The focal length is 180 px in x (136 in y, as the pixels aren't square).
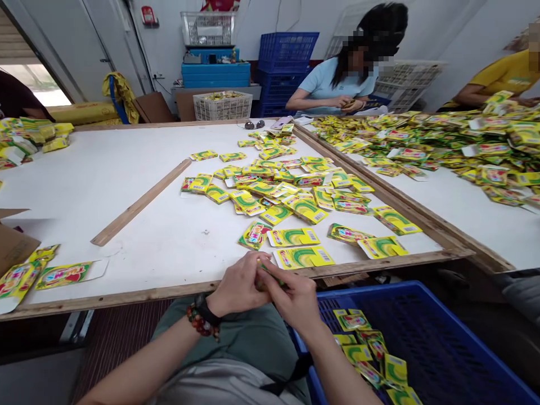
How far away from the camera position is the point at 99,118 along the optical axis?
135.0 centimetres

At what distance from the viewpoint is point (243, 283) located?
0.283m

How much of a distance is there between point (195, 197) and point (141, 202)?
16.7 centimetres

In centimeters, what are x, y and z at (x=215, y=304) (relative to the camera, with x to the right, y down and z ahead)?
(-8.8, 21.7, 26.7)

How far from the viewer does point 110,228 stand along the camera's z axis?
0.361m

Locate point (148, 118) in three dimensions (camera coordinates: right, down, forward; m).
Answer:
(-1.360, -1.268, 1.703)

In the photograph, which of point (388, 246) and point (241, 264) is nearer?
point (241, 264)

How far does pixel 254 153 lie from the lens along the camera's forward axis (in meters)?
0.805

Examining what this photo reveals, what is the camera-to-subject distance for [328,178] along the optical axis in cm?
65.6

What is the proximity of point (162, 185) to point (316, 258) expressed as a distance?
1.729 ft

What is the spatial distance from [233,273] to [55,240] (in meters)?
0.477

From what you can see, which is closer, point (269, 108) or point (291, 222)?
point (291, 222)

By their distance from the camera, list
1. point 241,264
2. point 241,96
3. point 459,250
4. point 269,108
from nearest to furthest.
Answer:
point 241,264, point 459,250, point 241,96, point 269,108

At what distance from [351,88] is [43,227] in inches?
67.37

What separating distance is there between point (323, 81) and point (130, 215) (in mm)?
1411

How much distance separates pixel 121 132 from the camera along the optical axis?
0.837m

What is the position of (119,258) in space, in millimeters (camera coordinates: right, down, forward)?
(-349, 176, 334)

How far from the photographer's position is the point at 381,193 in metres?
0.706

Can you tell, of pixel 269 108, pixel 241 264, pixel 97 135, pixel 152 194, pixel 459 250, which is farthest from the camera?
pixel 269 108

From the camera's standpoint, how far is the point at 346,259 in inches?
17.81

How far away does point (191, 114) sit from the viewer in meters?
1.972

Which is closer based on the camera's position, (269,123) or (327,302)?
(327,302)

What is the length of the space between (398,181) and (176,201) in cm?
99.5
